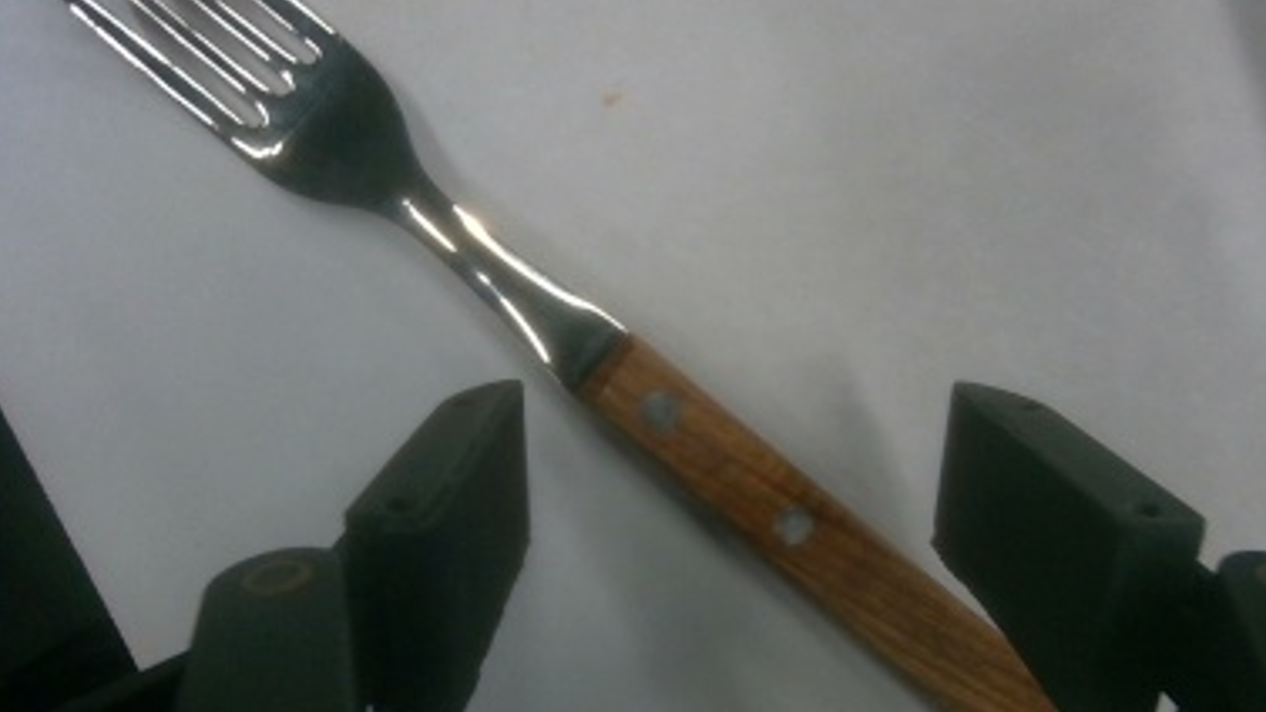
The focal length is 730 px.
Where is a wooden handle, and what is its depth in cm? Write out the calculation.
Position in the image: (864, 582)
Endpoints: (807, 591), (864, 525)
Size in pixels = sqrt((864 - 807)**2 + (591 - 525)**2) = 87 px
Actual size ~ 1.4 cm
Distance = focal length * actual size / size in pixels = 730 * 1.4 / 87 = 11.7 cm
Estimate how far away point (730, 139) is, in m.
0.12
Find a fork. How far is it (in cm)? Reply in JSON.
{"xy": [303, 115], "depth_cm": 11.4}
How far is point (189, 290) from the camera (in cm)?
11.6
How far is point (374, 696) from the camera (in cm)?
6.7
